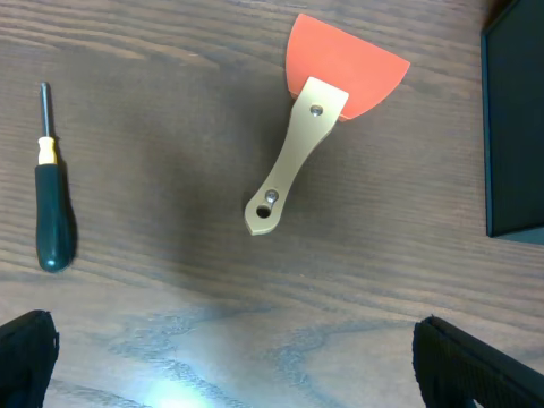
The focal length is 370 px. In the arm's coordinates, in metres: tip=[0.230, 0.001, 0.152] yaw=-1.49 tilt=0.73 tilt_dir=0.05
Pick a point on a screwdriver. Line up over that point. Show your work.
Screwdriver: pixel (54, 227)
Where the gripper would land: (228, 317)
Gap right in the image ~ -0.119 m
Gap up in the image ~ 0.059 m
Image right, in the arm's axes = (cos(yaw), sin(yaw)) = (cos(-1.49), sin(-1.49)) = (0.081, -0.997)
Image up, in the arm's axes = (-sin(yaw), cos(yaw)) = (0.997, 0.081)
Move = gap right * image right + gap up * image up = -0.119 * (0.081, -0.997) + 0.059 * (0.997, 0.081) = (0.049, 0.123) m
Goal = tip + move = (0.230, 0.001) + (0.049, 0.123) = (0.279, 0.124) m
Length of the move = sqrt(0.049**2 + 0.123**2) = 0.132 m
Lined up before the move (within 0.02 m)? 0.132 >= 0.02, so no
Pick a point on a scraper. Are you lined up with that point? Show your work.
Scraper: pixel (343, 74)
Where the gripper would land: (228, 317)
Gap right in the image ~ 0.089 m
Gap up in the image ~ 0.184 m
Image right, in the arm's axes = (cos(yaw), sin(yaw)) = (cos(-1.49), sin(-1.49)) = (0.081, -0.997)
Image up, in the arm's axes = (-sin(yaw), cos(yaw)) = (0.997, 0.081)
Move = gap right * image right + gap up * image up = 0.089 * (0.081, -0.997) + 0.184 * (0.997, 0.081) = (0.191, -0.074) m
Goal = tip + move = (0.230, 0.001) + (0.191, -0.074) = (0.421, -0.073) m
Length of the move = sqrt(0.191**2 + (-0.074)**2) = 0.205 m
Lined up (within 0.02 m)? 0.205 >= 0.02, so no
